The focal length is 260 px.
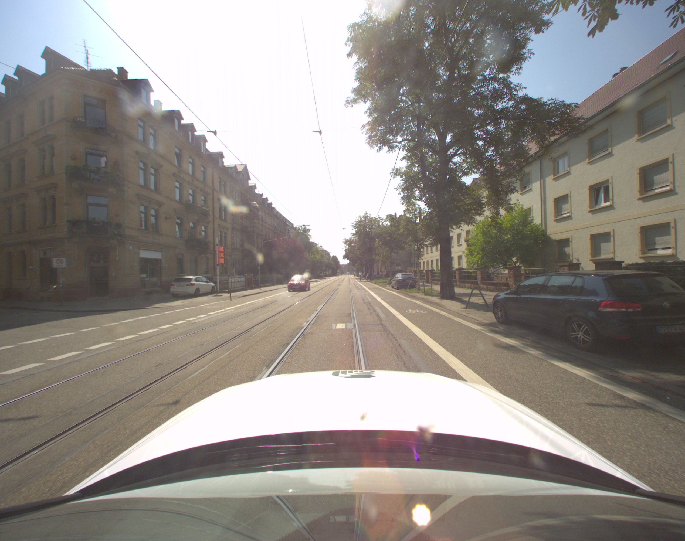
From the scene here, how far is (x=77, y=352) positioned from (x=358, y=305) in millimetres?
9237

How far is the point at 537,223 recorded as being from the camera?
2032cm

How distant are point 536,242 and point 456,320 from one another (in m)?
15.8

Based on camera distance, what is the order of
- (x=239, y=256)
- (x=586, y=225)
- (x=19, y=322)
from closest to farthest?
(x=19, y=322) < (x=586, y=225) < (x=239, y=256)

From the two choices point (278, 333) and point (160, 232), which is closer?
point (278, 333)

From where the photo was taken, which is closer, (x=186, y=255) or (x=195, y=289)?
(x=195, y=289)

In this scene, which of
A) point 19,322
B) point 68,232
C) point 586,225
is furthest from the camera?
point 68,232

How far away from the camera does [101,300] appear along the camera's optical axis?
18.8 m

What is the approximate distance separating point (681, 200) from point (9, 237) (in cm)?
4394

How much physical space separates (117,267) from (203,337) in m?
18.8

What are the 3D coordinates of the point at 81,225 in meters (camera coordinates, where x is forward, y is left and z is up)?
(18.32, 17.73, 2.98)

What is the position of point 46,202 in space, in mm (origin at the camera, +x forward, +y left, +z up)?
(20265, 22111, 5019)

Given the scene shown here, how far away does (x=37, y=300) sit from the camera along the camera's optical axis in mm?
19779

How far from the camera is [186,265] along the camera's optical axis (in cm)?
2786

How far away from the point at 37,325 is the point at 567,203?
93.5ft

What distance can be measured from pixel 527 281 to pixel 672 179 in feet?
41.5

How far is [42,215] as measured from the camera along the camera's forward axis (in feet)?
65.6

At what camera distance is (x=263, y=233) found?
52.8 metres

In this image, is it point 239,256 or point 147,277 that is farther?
point 239,256

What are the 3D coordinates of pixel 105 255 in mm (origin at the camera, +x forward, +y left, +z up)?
(19956, 17597, 1083)

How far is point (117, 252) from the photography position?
783 inches

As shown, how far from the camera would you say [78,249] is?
18762mm

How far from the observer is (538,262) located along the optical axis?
67.2ft
